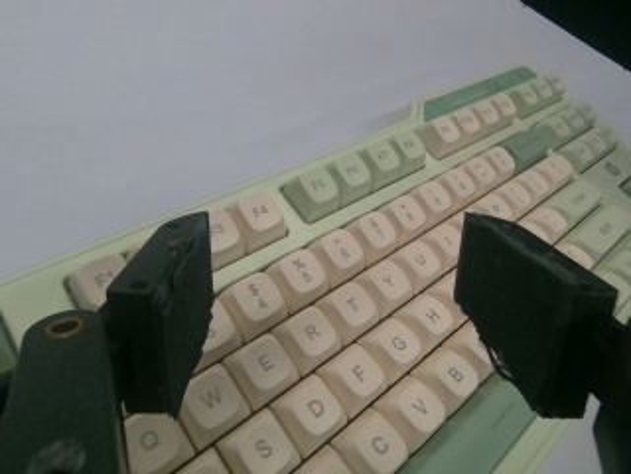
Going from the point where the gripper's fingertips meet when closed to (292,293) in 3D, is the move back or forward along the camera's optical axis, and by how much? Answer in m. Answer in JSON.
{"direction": "forward", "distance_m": 0.031}

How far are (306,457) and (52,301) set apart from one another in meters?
0.087

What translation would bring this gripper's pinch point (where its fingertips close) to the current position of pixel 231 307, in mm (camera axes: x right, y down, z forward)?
(-30, 20, 22)

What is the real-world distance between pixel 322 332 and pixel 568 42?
0.447 metres

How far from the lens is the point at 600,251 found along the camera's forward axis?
8.01 inches

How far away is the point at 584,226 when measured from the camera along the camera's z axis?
21.5 cm

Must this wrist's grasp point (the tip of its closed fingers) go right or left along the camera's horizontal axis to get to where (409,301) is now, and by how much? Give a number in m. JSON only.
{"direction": "right", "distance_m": 0.032}

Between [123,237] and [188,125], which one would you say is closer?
[123,237]

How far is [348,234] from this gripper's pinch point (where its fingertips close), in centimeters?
5.1

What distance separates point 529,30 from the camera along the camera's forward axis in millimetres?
428

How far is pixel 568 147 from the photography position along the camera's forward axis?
252mm

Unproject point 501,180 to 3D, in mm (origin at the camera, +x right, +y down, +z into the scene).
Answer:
(92, -28, 217)

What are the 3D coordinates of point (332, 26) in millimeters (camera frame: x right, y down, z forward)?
(13, -162, 330)

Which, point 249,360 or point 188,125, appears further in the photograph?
point 188,125

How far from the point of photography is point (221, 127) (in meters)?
0.232

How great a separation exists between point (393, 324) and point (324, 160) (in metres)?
0.079

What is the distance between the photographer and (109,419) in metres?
0.051

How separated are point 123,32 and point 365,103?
159mm

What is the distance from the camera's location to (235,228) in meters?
0.146

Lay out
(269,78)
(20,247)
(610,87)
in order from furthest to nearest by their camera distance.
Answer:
(610,87) > (269,78) > (20,247)

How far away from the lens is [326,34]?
1.054 feet

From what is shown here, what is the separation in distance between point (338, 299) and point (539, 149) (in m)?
0.158

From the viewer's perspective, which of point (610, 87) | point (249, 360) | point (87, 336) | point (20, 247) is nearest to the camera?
point (87, 336)

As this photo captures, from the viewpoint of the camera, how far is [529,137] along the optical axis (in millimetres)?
238

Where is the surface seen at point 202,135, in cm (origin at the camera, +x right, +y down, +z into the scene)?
(-6.0, -5.4, 22.4)

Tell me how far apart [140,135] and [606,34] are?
50.6 centimetres

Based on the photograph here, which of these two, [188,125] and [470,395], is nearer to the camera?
[470,395]
